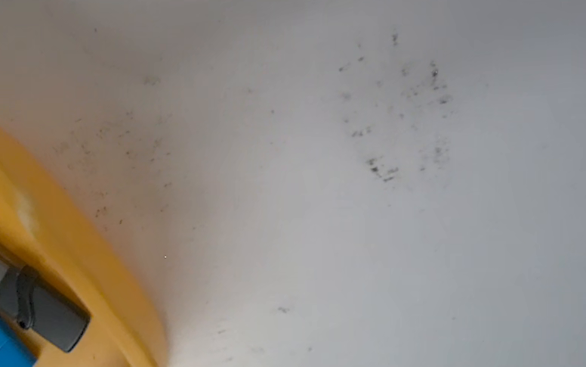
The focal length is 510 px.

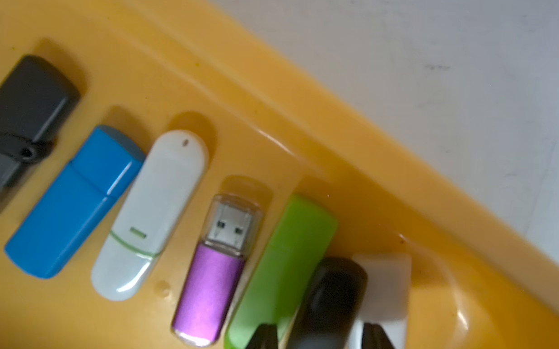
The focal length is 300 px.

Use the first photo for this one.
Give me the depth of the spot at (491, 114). 203 millimetres.
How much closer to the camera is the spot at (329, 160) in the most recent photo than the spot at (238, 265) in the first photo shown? 94 millimetres.
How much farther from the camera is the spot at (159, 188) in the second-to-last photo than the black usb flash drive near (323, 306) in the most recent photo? 90 millimetres.
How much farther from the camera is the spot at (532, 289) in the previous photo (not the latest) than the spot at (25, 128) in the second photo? 112 millimetres.
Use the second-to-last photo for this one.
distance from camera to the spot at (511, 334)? 212 millimetres.
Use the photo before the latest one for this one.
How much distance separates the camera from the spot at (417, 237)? 204 millimetres.
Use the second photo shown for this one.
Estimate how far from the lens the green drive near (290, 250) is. 103 millimetres.
